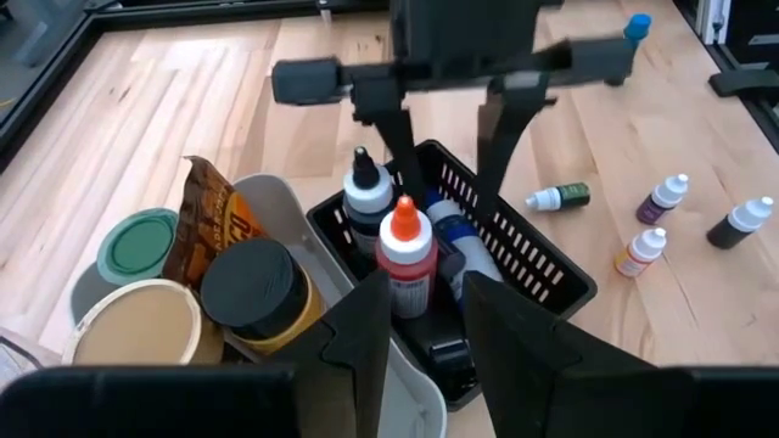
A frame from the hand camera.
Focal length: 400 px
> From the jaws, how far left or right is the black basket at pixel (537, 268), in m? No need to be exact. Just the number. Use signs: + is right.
+0.08
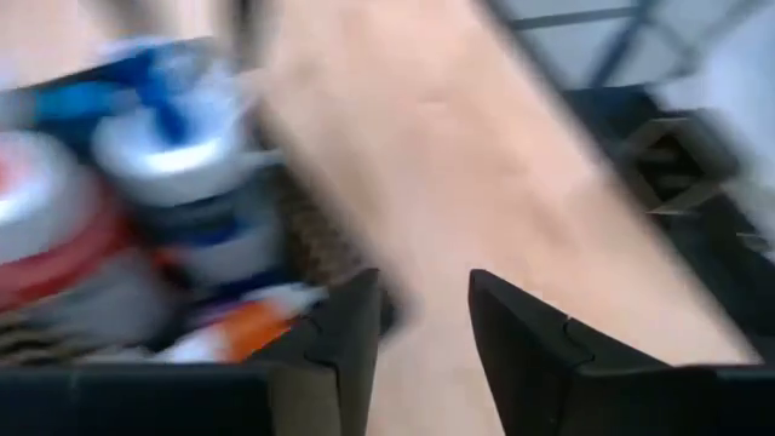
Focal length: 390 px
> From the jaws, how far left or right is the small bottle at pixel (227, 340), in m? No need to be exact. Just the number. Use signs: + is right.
-0.07
